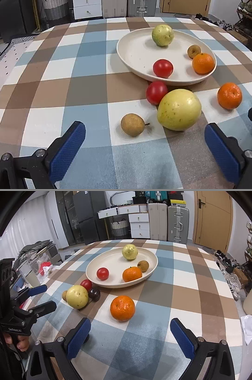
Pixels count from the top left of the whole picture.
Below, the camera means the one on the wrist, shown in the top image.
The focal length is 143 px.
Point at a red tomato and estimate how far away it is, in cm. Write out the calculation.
Pixel: (157, 92)
Edge pixels: (148, 101), (163, 82)
Size in pixels = sqrt((163 - 148)^2 + (101 - 82)^2) = 24 px
Actual size: about 3.8 cm
Depth = focal length * actual size / size in pixels = 143 * 3.8 / 24 = 22.6 cm
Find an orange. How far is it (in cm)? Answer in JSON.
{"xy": [229, 95], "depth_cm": 21.3}
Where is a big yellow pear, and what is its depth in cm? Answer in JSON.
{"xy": [179, 109], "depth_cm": 16.4}
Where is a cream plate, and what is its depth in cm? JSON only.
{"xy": [130, 52], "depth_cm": 33.5}
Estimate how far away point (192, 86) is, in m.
0.272
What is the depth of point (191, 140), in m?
0.186
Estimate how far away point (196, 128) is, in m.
0.202
